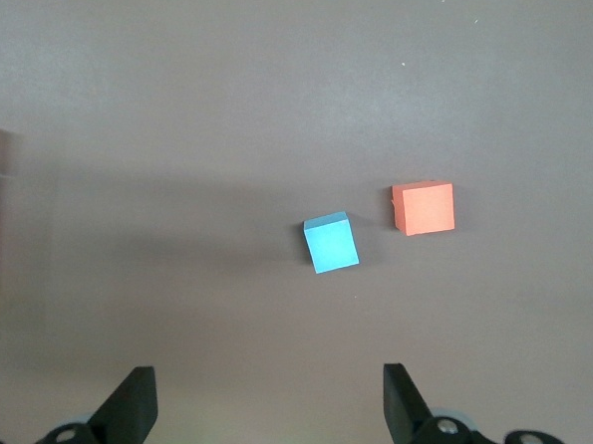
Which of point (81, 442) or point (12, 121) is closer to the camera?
point (81, 442)

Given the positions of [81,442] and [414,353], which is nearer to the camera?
[81,442]

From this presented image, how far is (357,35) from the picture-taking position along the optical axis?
493 mm

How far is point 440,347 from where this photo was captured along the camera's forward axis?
57.5 cm

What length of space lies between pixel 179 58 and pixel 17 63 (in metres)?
0.22

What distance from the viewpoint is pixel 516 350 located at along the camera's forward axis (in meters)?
0.57

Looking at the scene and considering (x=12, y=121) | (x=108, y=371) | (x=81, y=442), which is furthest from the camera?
(x=108, y=371)

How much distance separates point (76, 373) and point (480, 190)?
67.4 cm

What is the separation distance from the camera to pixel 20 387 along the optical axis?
615mm

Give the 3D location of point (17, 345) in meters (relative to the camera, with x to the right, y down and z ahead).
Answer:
(-0.441, 0.197, 0.600)

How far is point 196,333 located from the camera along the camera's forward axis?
1.919ft

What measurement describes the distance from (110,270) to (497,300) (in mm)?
572

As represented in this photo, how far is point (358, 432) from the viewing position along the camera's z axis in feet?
2.00

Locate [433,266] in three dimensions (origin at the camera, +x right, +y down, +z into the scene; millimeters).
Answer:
(196, 64, 550)

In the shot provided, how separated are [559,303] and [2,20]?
0.86 meters

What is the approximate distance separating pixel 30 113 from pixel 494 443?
24.89 inches

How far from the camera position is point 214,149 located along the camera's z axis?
528 mm

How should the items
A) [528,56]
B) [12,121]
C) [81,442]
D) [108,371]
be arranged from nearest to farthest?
[81,442]
[528,56]
[12,121]
[108,371]

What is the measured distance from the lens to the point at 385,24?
0.49 m

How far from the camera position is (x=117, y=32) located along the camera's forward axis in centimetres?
50.2

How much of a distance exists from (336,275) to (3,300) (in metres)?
0.51

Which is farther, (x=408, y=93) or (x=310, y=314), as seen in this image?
(x=310, y=314)

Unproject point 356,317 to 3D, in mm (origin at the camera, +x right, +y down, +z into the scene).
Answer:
(89, 142, 570)
